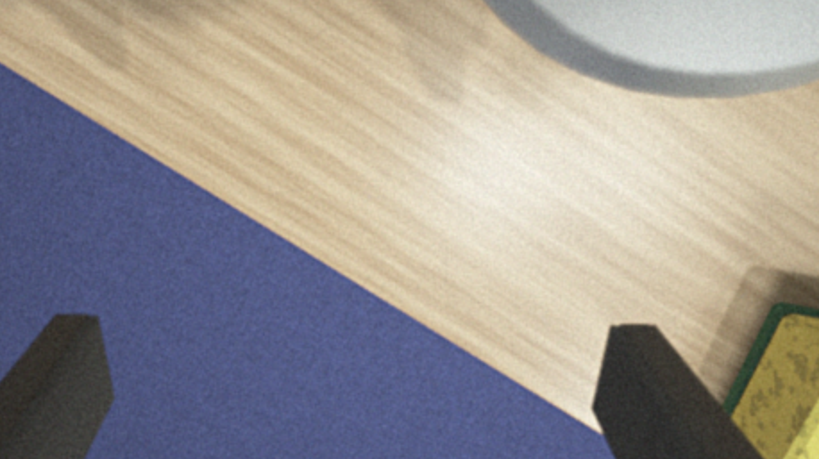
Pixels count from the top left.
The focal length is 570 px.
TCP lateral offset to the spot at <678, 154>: right by 0.11 m
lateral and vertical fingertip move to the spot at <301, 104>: left by 0.02 m, up by 0.02 m
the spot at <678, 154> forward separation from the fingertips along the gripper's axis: 0.09 m
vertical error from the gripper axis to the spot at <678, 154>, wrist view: up by 0.01 m
